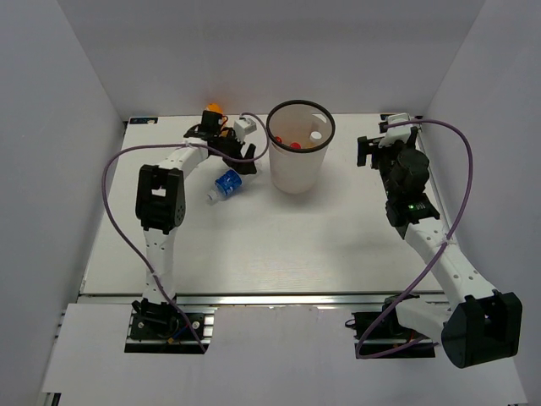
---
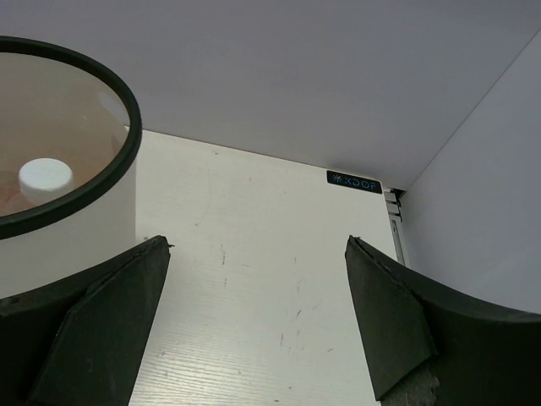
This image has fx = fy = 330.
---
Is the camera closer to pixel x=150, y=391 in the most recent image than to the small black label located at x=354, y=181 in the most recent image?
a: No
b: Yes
b
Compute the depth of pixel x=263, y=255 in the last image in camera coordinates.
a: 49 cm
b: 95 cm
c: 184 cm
a
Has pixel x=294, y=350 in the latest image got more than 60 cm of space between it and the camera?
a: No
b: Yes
a
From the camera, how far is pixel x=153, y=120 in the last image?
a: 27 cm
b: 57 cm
b
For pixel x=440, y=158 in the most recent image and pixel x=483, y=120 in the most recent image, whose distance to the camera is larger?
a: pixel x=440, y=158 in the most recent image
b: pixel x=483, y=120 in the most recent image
a
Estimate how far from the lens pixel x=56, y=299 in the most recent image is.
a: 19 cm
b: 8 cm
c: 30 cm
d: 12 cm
b
